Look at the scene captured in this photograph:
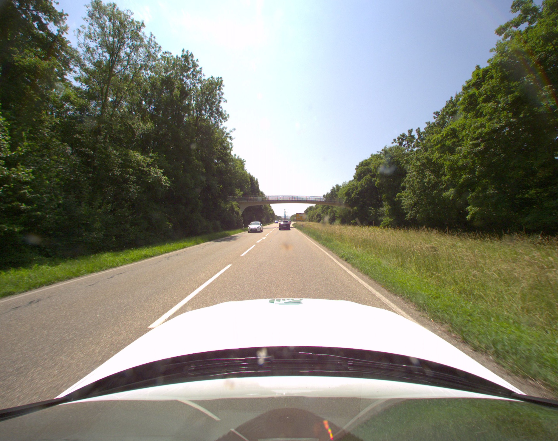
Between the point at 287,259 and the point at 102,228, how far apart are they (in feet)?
33.8

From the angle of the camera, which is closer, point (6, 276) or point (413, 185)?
point (6, 276)

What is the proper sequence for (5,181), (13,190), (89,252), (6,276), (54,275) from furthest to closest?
(89,252) > (13,190) > (5,181) > (6,276) > (54,275)

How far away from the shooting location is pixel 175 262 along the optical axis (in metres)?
8.08

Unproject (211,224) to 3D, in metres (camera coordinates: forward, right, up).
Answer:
(26.73, -9.09, -0.65)

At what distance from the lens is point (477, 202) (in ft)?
44.1

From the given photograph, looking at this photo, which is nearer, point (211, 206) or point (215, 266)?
point (215, 266)

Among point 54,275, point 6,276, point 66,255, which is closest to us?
point 54,275

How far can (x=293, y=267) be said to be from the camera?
6.86 metres

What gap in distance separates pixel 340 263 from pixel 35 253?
11422 millimetres

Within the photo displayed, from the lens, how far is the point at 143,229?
14.8 m

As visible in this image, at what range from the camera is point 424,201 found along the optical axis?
2455 centimetres

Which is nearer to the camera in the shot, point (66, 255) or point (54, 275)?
point (54, 275)

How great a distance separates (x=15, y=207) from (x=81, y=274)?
3.68 meters

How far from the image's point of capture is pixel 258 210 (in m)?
73.4

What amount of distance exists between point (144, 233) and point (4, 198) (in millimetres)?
7703

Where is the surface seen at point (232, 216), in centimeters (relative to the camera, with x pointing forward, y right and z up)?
(3809, -915, 56)

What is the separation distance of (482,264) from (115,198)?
2024cm

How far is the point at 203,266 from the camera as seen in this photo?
743cm

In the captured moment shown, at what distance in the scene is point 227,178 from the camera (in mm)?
35397

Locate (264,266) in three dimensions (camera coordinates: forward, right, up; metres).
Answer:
(6.98, -0.61, -1.57)

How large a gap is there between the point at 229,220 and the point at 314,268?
29.9 meters

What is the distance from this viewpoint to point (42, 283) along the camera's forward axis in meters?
5.21
